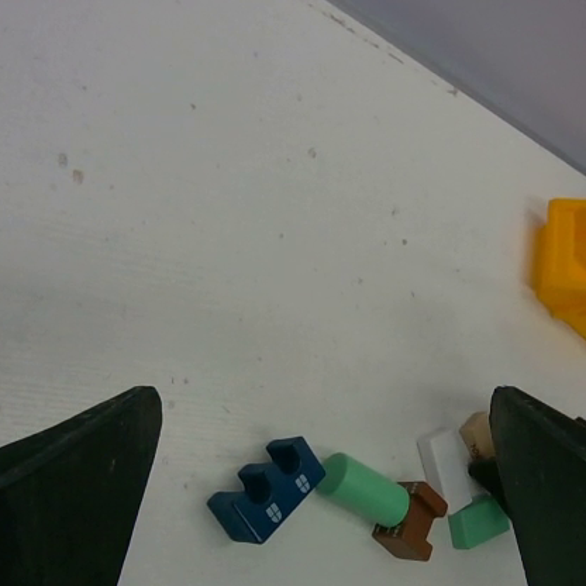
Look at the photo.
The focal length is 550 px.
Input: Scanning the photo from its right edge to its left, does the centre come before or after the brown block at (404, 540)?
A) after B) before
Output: A)
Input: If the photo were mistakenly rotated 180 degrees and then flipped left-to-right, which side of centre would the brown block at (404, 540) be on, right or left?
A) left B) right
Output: B)
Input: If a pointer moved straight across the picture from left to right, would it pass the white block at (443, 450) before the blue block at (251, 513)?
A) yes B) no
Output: B)
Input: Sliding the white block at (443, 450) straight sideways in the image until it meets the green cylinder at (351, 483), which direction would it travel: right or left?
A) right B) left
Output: B)
